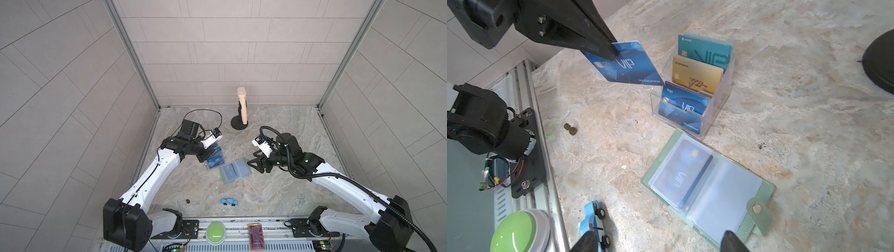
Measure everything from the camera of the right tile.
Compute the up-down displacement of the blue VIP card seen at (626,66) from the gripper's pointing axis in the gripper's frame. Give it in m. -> 0.05 up
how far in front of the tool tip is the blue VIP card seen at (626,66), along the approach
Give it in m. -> 0.14
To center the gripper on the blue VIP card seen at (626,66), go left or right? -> left
